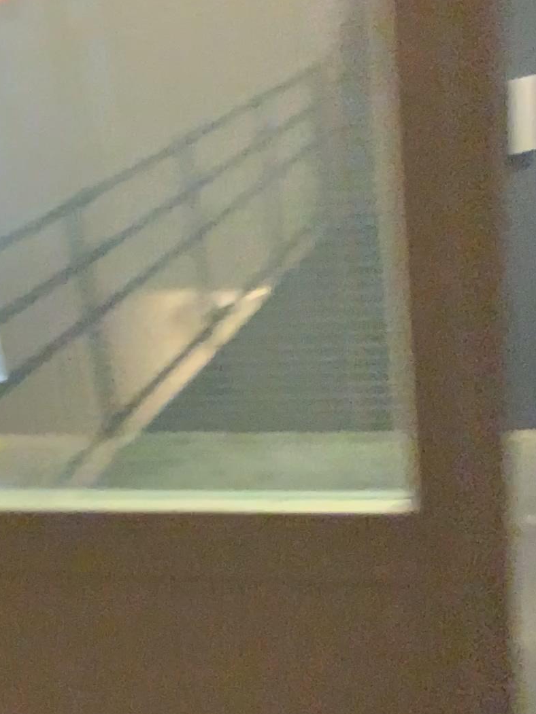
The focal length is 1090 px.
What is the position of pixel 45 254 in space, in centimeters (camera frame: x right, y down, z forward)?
(-21, -10, 102)

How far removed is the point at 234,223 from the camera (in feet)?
3.22

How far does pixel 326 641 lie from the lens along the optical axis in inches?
44.1

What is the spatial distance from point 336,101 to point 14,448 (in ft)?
1.60

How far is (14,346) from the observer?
106cm

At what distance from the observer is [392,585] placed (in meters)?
1.08

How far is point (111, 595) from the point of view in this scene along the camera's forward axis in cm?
114

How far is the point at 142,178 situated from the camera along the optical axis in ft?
3.21

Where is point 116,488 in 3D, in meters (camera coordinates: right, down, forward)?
(-0.15, 0.13, 1.11)

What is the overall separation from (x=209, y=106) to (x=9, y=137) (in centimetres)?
19

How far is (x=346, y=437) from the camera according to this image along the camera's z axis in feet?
3.44

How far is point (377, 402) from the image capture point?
1.03 meters

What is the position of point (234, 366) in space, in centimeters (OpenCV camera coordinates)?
(-3, 1, 103)

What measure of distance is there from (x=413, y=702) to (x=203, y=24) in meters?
0.70

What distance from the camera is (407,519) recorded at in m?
1.05
